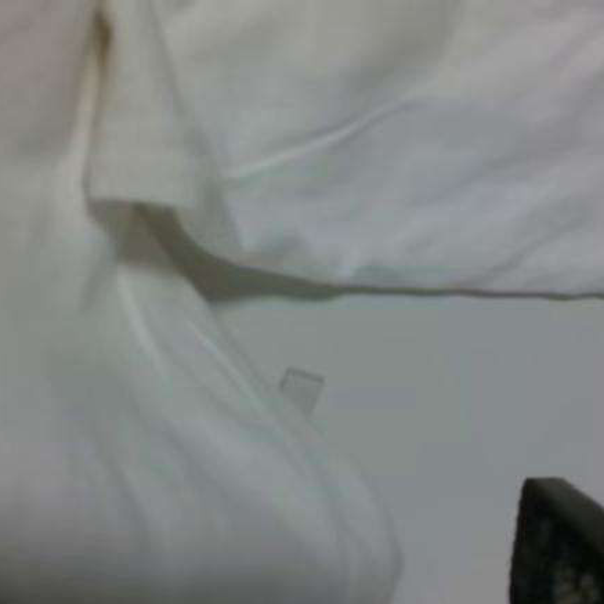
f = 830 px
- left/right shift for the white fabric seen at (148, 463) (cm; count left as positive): +2
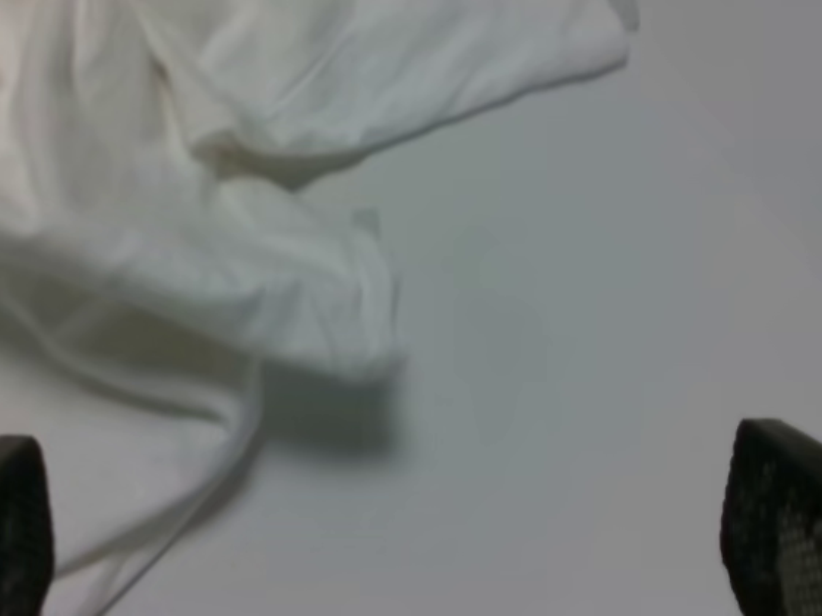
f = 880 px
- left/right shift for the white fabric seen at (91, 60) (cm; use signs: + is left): +8
